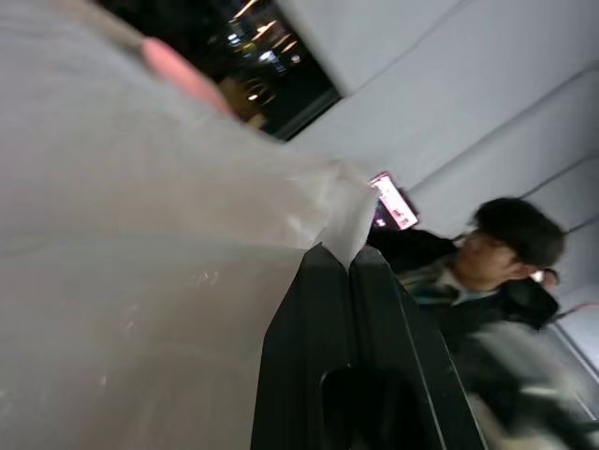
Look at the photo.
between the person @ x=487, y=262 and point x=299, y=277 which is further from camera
person @ x=487, y=262

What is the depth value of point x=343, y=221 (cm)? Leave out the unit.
9.2

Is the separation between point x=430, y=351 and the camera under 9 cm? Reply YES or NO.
YES

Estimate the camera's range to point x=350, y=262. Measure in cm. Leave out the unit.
8.1

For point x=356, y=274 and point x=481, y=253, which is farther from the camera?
point x=481, y=253

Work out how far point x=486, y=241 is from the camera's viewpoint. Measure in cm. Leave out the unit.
86.0

